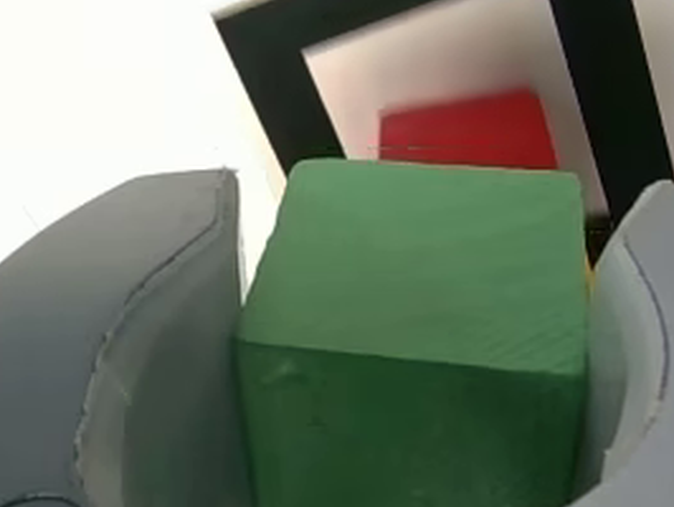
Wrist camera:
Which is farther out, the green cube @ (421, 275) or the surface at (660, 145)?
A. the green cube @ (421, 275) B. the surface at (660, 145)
B. the surface at (660, 145)
